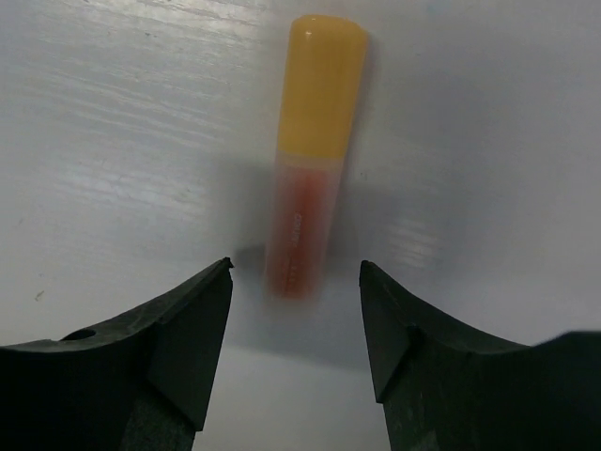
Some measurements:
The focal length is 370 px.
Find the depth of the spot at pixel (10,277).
Estimated at 6.2in.
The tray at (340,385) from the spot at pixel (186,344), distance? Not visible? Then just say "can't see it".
can't see it
